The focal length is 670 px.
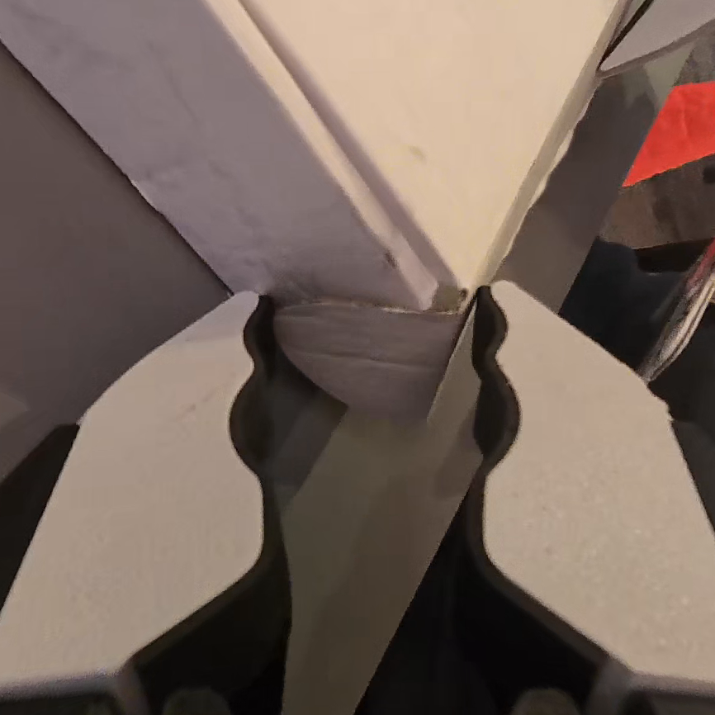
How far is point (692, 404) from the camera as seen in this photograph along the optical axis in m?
0.253

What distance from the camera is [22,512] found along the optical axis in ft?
0.261

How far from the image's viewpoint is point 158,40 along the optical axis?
0.310 ft

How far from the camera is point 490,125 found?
12.4cm

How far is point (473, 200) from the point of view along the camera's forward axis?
0.389 feet

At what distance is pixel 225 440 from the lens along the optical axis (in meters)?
0.089

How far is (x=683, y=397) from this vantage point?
0.257 metres

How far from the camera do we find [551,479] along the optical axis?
8.2 centimetres

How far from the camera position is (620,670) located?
62mm
